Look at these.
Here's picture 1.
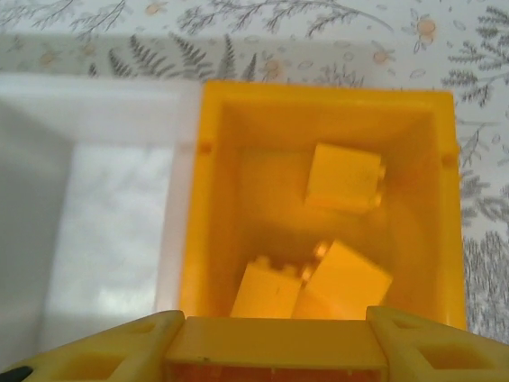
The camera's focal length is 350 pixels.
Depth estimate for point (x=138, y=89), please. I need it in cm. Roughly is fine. 17cm
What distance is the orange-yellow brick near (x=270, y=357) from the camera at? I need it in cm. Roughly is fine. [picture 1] 7cm
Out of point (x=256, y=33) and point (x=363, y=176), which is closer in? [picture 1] Point (x=363, y=176)
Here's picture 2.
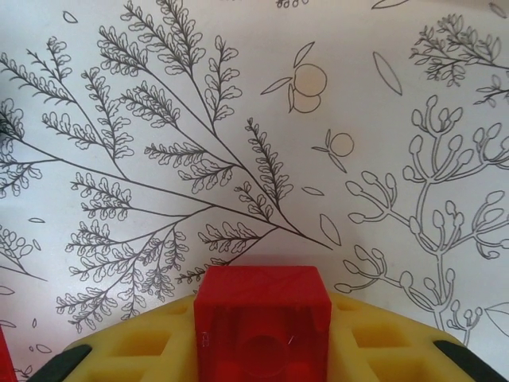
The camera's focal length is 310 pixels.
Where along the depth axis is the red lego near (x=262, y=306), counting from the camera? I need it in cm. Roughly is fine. 7cm
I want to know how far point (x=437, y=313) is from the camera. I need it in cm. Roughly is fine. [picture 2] 10cm
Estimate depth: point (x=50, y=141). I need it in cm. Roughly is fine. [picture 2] 9cm
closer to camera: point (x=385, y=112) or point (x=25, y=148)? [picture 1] Point (x=385, y=112)
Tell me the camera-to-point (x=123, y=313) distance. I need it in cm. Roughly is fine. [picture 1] 23cm
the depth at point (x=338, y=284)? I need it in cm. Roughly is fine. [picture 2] 10cm
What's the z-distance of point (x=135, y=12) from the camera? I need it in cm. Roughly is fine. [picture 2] 8cm
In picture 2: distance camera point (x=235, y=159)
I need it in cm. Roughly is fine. 9cm
